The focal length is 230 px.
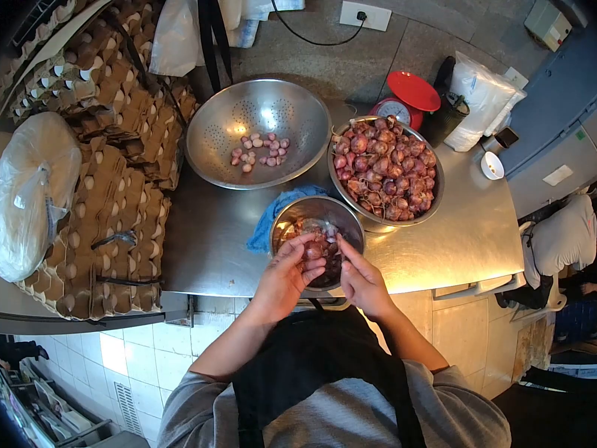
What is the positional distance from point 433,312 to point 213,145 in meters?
1.561

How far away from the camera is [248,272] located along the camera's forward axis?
51.3 cm

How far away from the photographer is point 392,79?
494 millimetres

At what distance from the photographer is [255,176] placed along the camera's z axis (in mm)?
598

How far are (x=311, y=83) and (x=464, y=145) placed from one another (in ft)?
1.818

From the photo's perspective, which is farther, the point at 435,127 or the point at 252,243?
the point at 435,127

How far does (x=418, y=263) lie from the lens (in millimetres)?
534

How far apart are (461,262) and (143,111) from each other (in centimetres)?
86.7

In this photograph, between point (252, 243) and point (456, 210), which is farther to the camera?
point (456, 210)

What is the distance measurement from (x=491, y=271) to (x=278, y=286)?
2.241 feet

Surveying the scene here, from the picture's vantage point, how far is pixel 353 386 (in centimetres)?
20.7

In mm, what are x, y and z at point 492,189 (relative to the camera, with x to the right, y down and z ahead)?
(711, -134, 612)

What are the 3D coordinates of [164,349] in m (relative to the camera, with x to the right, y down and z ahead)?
(-0.942, 0.862, 1.218)

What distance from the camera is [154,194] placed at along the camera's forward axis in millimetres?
476

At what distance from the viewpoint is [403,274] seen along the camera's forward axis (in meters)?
0.528

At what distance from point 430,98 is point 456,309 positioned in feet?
4.681

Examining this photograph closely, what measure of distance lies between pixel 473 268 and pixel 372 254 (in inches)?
13.55

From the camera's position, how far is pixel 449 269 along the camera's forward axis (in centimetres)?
52.7

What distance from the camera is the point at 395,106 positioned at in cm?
57.3

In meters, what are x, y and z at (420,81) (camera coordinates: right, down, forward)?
(0.346, -0.412, 0.493)

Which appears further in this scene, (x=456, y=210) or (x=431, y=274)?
(x=456, y=210)
